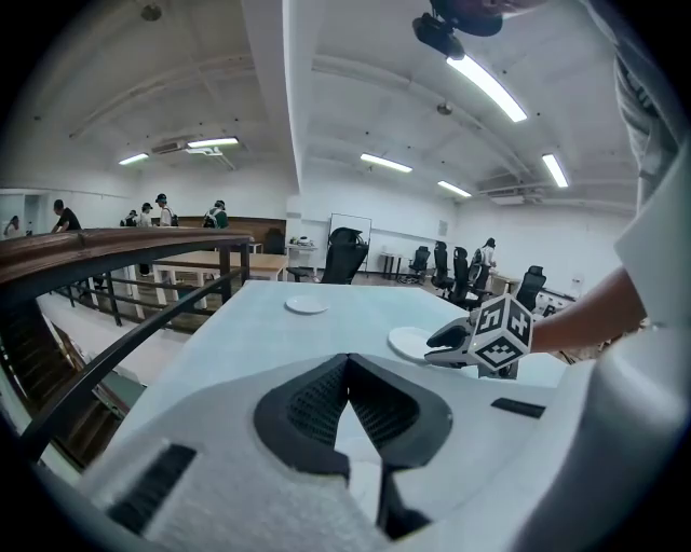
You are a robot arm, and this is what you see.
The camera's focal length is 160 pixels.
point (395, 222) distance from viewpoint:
499.9 centimeters
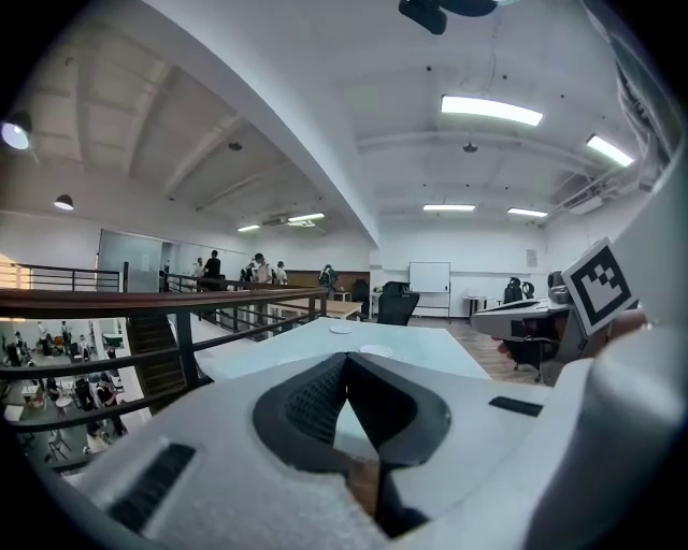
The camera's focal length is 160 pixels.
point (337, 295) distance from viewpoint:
541.9 centimeters
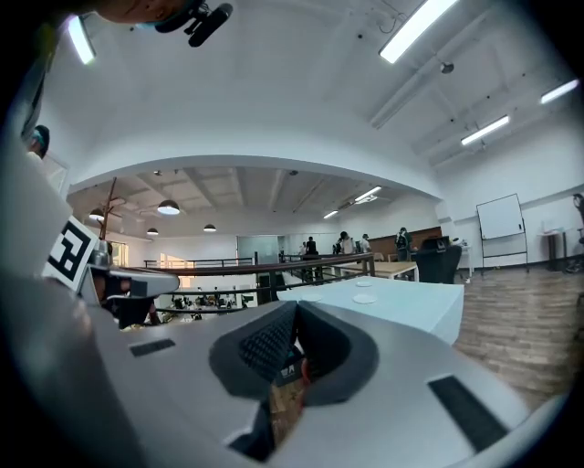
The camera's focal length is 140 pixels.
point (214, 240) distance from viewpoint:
616.1 centimeters
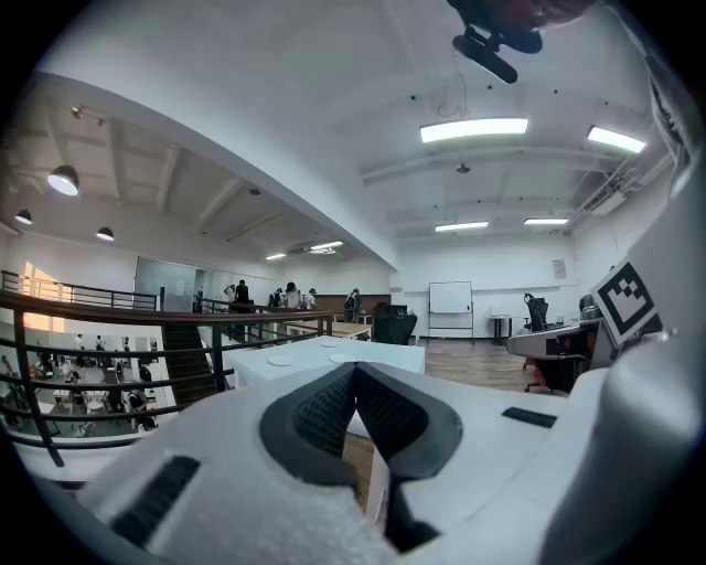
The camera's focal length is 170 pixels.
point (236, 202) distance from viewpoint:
361.3 centimeters
